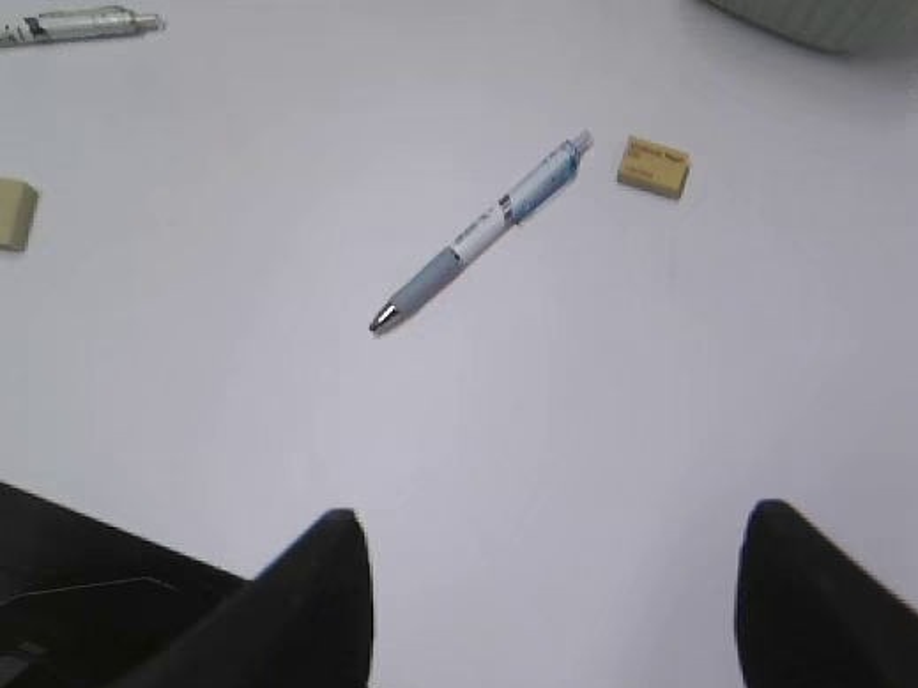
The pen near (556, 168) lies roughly 33.2 centimetres from the fingertips.
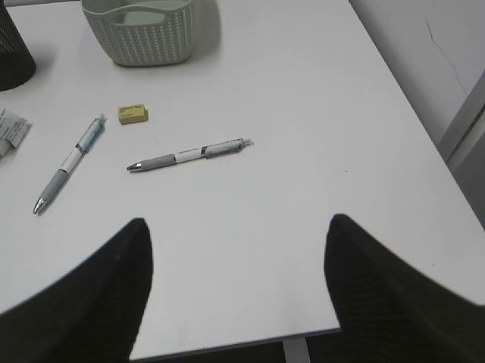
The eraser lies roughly 37.8 centimetres from the fingertips.
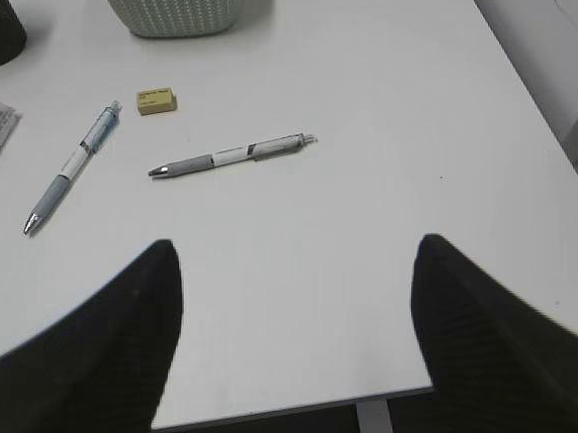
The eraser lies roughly 37.8 centimetres from the fingertips.
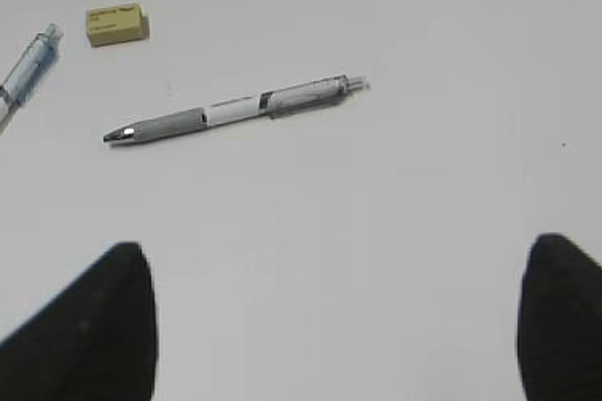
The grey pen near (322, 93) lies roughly 31.5 centimetres from the fingertips.
